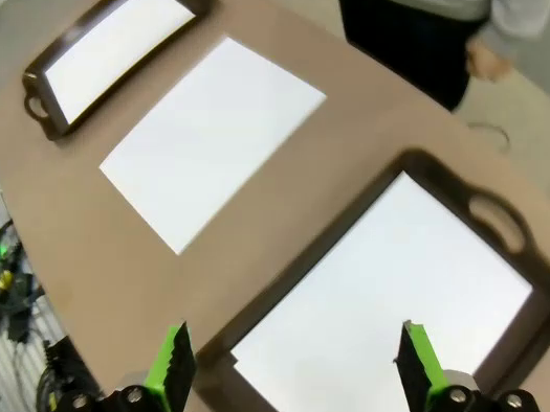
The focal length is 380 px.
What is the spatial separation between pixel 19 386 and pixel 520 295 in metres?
0.912

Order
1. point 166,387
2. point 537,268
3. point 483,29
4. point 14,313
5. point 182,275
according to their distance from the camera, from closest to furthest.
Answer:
point 166,387 < point 537,268 < point 182,275 < point 483,29 < point 14,313

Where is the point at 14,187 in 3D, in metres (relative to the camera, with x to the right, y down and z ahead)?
(-0.489, -0.039, 0.588)

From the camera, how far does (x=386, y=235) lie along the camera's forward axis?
1.391 feet

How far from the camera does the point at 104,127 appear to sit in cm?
57.6

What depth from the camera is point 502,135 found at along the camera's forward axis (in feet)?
4.361

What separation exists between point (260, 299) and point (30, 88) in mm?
647

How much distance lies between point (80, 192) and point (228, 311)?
31.2 centimetres

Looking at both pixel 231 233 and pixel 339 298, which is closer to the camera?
pixel 339 298

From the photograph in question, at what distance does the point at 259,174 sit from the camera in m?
0.488

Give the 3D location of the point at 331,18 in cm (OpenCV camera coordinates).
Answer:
(26.8, -93.1, 169.4)

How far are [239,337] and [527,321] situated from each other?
341mm

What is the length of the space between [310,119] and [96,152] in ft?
1.127

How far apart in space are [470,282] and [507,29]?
0.409 meters

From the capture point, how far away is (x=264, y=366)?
40.3 centimetres

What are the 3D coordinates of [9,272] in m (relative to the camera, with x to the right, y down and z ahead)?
(-0.580, 0.137, 0.670)

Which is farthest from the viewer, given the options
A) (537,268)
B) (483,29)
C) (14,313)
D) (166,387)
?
(14,313)

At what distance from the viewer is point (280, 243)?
1.487ft

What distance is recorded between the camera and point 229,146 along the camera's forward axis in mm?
511

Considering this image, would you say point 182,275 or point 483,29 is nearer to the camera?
point 182,275

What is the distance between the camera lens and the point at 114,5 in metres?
0.684

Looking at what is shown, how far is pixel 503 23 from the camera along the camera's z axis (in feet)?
1.545
